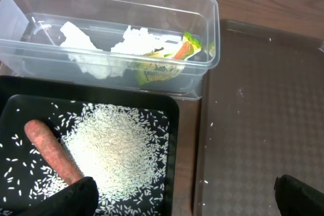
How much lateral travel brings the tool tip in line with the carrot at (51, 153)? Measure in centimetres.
Close to 18 centimetres left.
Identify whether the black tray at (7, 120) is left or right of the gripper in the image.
Left.
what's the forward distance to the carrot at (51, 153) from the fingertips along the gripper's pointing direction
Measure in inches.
Still 6 inches.
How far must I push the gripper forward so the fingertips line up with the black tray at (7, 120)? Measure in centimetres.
Around 19 centimetres forward.
